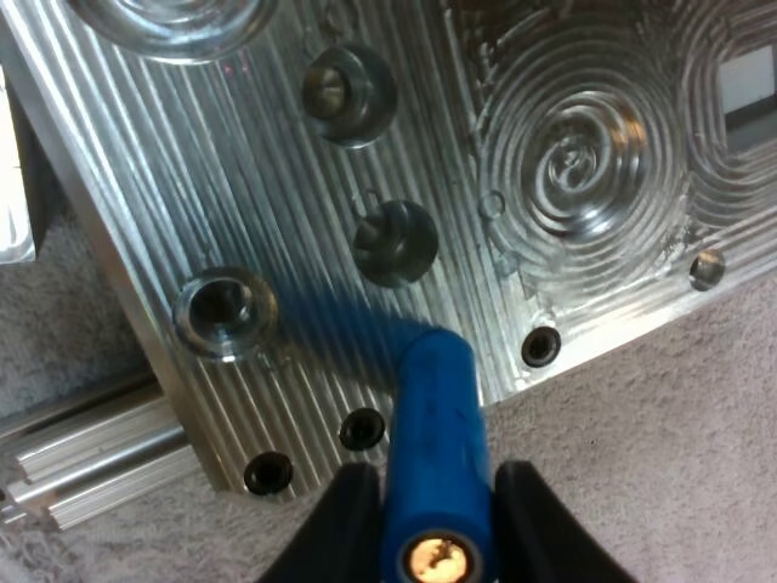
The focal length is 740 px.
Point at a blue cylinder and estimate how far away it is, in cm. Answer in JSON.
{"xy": [438, 479], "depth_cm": 10.0}
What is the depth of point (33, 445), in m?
0.175
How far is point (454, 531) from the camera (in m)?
0.093
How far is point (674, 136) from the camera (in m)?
0.167
